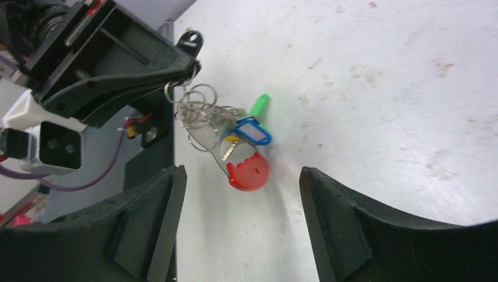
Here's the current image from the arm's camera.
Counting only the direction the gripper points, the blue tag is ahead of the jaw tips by 9cm.
